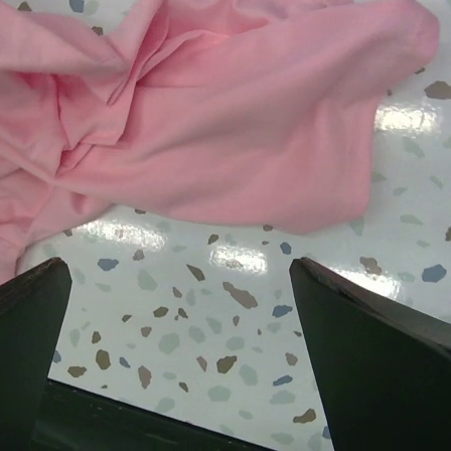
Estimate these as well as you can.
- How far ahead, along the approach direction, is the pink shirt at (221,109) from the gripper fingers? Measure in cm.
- 13.7 cm
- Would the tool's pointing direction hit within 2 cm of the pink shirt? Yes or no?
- no
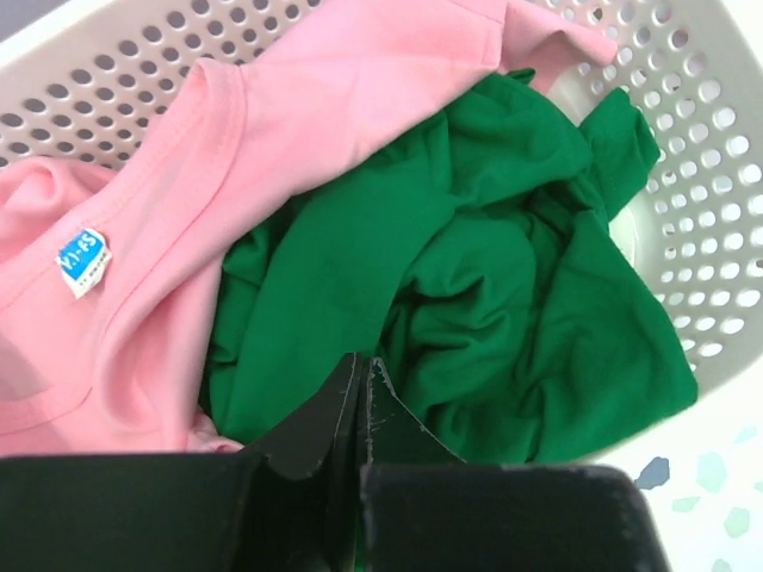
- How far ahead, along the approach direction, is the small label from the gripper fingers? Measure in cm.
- 5.6 cm
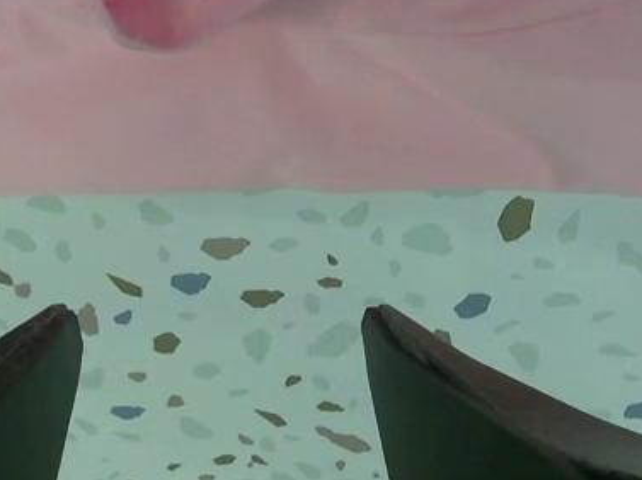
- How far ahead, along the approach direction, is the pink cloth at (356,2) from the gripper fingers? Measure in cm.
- 11.6 cm
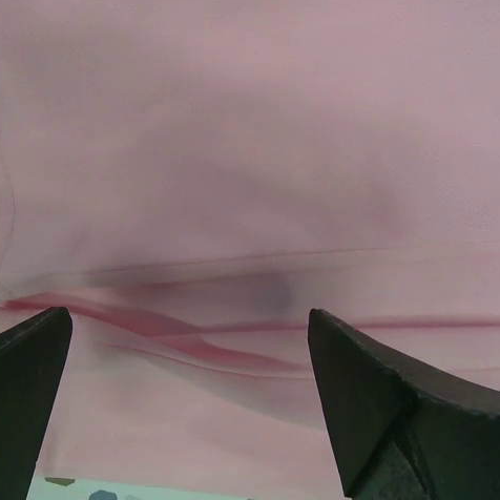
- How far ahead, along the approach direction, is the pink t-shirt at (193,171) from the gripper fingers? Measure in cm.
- 4.9 cm
